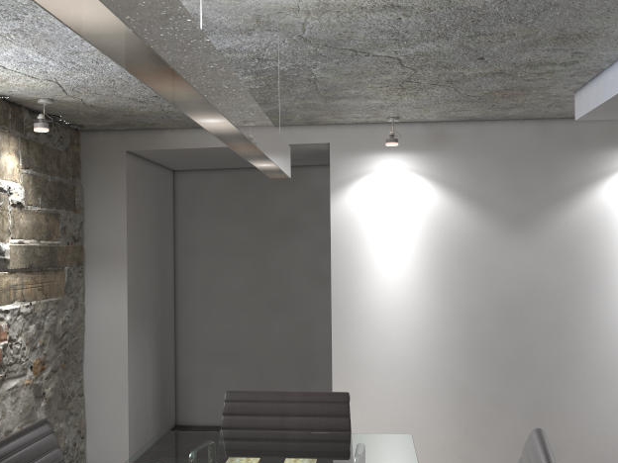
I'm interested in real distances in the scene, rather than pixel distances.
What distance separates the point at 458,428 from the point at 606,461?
89 cm

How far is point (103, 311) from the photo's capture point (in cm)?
553

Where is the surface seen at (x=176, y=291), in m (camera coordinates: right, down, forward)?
(-1.04, 0.47, 6.88)

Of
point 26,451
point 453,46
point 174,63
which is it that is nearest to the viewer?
point 174,63

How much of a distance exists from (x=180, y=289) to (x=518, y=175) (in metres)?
2.84

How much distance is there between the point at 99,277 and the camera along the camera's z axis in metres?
5.53

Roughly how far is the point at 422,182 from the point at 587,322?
1292 mm

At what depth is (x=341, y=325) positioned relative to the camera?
5.43m

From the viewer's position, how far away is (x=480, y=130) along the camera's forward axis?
17.7 feet

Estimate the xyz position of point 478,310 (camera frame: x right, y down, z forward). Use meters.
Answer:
(1.03, 0.48, 5.37)

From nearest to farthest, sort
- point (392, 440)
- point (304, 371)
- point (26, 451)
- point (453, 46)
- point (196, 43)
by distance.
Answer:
point (196, 43), point (26, 451), point (392, 440), point (453, 46), point (304, 371)

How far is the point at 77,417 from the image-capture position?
5373mm

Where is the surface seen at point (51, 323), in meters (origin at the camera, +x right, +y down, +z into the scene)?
(-1.46, 0.52, 4.93)

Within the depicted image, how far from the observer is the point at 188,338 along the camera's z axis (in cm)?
686

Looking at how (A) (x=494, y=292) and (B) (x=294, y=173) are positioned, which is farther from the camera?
(B) (x=294, y=173)

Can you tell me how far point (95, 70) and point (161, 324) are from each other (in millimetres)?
3027

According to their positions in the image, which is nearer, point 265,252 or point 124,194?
point 124,194

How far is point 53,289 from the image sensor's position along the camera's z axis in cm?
500

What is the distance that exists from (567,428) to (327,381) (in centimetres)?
203

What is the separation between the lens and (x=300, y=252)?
682 centimetres

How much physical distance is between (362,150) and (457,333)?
1.26 meters

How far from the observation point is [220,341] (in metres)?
6.85

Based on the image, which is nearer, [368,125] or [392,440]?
[392,440]
